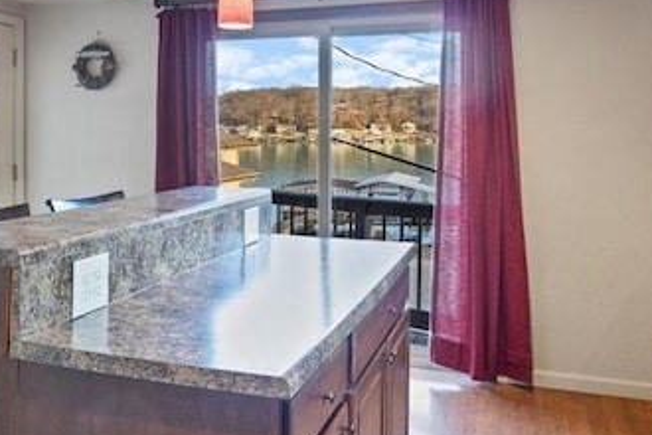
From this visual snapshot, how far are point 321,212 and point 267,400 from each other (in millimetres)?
2798

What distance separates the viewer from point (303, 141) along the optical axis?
13.3 feet

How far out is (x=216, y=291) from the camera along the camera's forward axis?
1.86 m

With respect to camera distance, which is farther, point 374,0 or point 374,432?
point 374,0

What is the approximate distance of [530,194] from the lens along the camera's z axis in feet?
11.7

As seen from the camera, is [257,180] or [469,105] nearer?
[469,105]

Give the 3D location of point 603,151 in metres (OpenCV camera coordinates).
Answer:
(1.44, -0.35, 3.44)

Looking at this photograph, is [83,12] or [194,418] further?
[83,12]

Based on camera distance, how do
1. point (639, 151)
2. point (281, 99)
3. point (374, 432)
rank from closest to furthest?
point (374, 432) < point (639, 151) < point (281, 99)

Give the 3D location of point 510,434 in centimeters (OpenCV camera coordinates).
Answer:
(83, 96, 313)

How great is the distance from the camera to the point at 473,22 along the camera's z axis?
11.2 feet

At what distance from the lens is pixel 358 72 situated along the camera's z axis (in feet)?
12.7

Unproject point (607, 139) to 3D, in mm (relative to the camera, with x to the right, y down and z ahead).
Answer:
(1455, -413, 3426)

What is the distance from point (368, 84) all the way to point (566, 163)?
1.19m

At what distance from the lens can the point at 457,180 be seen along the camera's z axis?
356 centimetres

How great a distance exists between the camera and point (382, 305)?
2.12 meters

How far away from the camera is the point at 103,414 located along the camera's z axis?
55.8 inches

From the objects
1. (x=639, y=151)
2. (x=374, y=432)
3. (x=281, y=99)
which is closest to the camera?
(x=374, y=432)

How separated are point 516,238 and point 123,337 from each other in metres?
2.51

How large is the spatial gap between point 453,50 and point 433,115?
0.43 metres

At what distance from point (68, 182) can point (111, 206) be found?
8.47 feet

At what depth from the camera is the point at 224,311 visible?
167 cm

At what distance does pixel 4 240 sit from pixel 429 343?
276 cm
